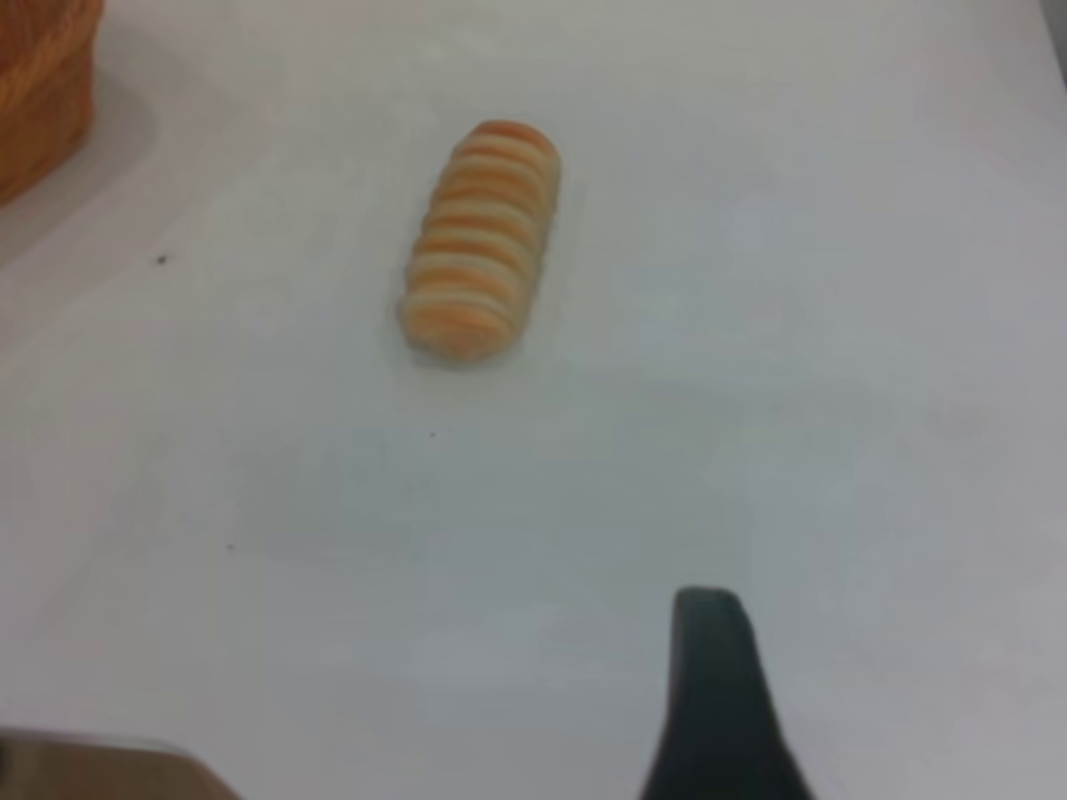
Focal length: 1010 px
**Give me the width of the bread, please. Use a full sentence.**
The true width of the bread is 6.4cm.

**Okay, and how long is the bread? Use a full sentence.**
A ruler laid along the bread would read about 13.2cm.

**Between the basket at (x=42, y=84) and the bread at (x=480, y=237), what's the distance? Use a full sentence.**
The actual distance between the basket and the bread is close to 21.5cm.

